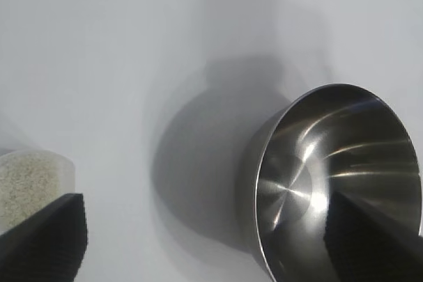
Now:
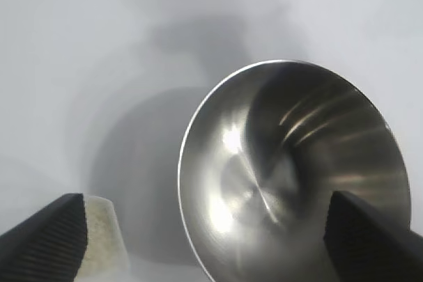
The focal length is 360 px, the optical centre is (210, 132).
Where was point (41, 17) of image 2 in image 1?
out of view
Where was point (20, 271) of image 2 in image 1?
on the gripper
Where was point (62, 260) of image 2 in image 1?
on the gripper
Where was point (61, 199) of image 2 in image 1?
on the gripper
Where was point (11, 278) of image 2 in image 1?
on the gripper
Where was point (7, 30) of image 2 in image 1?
out of view
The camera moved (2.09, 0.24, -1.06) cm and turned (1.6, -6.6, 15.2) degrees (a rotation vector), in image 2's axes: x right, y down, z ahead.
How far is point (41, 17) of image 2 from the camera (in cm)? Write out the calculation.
Same point in image 1: out of view, so can't triangulate
Depth by eye ≈ 34.8 cm
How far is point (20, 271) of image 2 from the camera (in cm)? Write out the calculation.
Same point in image 1: it moves with the camera, so can't triangulate
Depth by eye ≈ 8.4 cm
